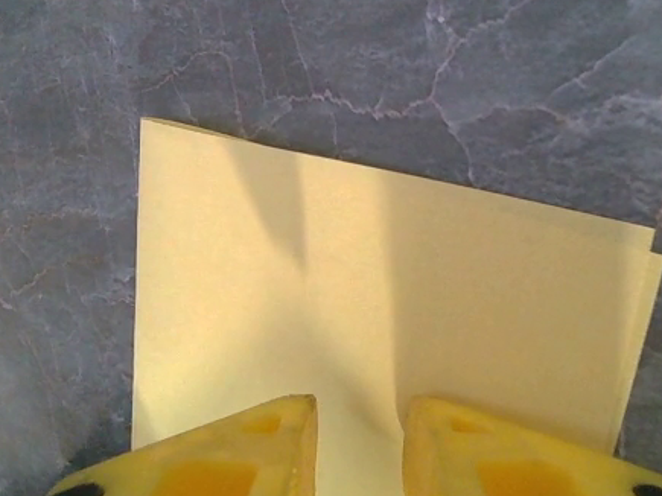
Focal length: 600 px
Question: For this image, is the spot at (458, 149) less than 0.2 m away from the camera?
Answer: yes

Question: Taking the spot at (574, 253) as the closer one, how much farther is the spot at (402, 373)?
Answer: roughly 0.020 m

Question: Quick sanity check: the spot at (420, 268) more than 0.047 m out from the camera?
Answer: yes

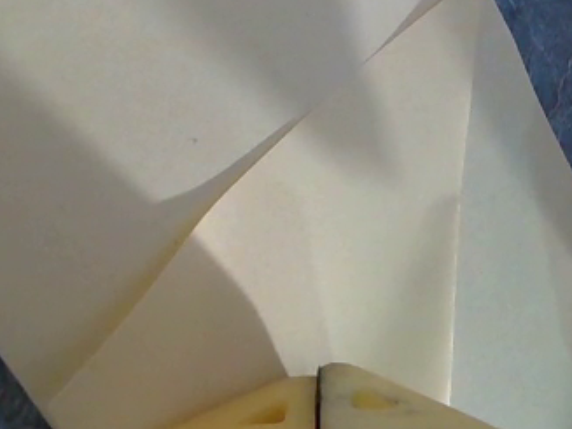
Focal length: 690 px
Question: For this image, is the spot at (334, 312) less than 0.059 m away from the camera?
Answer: no

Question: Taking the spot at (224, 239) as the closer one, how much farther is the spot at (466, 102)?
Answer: roughly 0.025 m

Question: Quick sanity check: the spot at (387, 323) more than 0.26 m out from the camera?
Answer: no

